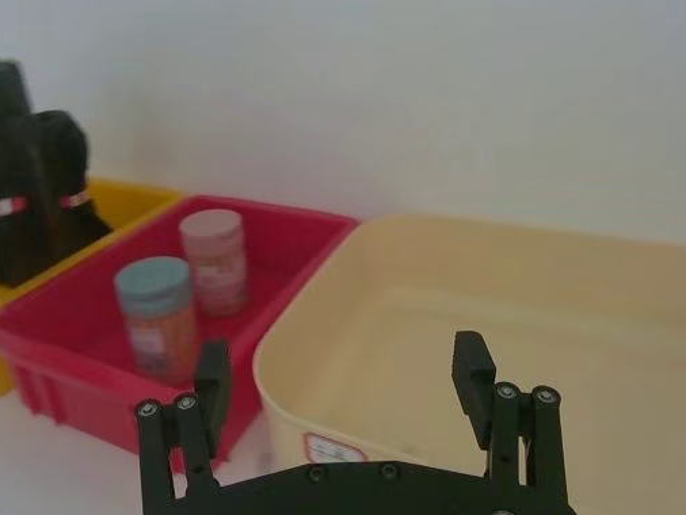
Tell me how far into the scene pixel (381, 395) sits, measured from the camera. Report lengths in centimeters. 37.9 centimeters, roughly.
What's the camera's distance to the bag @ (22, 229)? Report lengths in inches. The camera is 14.6 inches from the bag @ (22, 229).
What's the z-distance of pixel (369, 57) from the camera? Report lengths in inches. Around 16.2 inches.
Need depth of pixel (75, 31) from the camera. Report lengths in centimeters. I'd say 49.8 centimeters.
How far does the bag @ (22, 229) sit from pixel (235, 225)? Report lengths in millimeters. approx 154 millimeters
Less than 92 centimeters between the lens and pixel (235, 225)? yes
